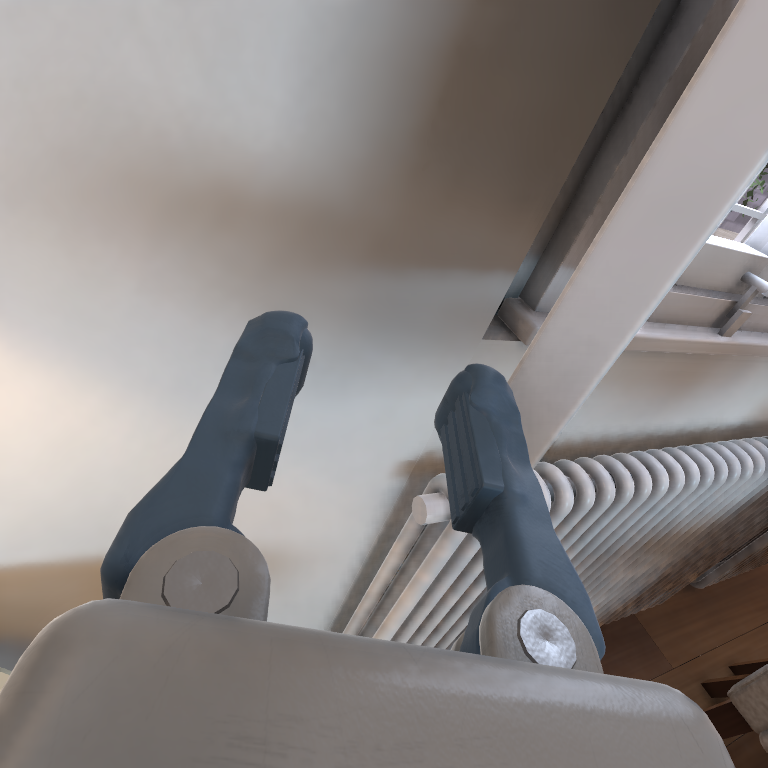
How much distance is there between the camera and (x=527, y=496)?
9.4cm

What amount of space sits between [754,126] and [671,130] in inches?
0.58

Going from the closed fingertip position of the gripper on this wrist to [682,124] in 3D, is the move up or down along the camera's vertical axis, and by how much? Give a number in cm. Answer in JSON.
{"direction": "up", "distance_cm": 5.4}

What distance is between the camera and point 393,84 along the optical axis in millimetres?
281

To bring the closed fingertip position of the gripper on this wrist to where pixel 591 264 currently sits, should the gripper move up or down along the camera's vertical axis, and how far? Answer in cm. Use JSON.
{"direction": "up", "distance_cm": 2.9}

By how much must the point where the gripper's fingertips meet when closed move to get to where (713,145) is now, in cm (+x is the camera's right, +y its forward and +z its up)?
(7.2, -2.4, 4.8)

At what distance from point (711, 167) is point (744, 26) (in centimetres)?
2.5

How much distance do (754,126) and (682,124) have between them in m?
0.013

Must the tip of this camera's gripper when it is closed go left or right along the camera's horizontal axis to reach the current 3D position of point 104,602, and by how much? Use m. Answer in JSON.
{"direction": "left", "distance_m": 0.025}

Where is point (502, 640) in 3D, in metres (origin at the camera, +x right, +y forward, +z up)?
(0.017, 0.067, -0.037)

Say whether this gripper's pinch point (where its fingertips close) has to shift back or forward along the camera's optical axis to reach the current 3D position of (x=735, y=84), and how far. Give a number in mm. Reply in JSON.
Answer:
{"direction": "back", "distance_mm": 29}

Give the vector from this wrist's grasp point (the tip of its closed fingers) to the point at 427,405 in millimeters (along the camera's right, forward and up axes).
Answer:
(49, 383, -25)

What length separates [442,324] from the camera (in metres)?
0.432

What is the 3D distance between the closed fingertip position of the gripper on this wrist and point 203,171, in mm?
223

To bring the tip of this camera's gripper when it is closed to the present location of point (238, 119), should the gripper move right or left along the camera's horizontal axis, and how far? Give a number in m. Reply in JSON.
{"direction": "left", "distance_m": 0.081}

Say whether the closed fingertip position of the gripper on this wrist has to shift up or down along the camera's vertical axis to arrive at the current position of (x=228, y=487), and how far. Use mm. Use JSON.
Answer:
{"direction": "down", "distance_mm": 19}

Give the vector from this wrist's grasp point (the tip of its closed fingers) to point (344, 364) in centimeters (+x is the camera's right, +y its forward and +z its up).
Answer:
(-3.4, 29.8, 1.6)

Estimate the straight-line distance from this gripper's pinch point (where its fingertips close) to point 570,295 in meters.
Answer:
0.057

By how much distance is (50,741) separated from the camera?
3.4cm

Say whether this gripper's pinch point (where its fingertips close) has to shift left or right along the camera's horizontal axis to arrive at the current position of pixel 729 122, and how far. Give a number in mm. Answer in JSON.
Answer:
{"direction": "right", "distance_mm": 73}
